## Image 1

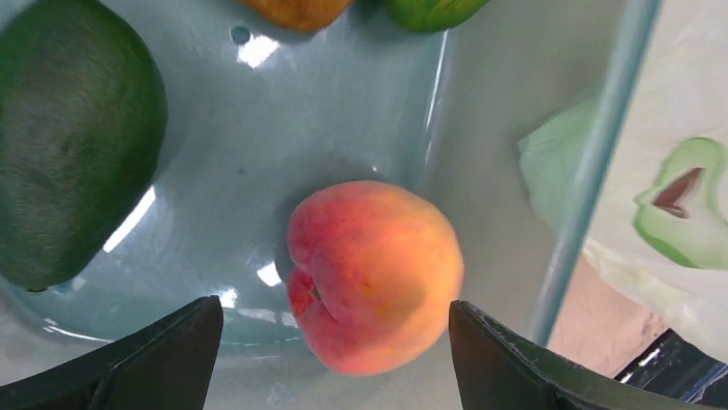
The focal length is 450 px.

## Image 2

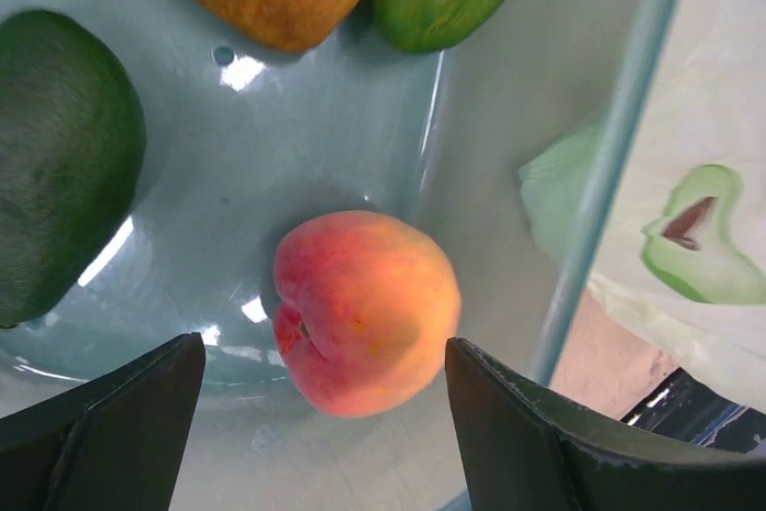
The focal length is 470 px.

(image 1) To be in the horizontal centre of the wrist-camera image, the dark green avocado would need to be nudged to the right.
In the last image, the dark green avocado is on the left.
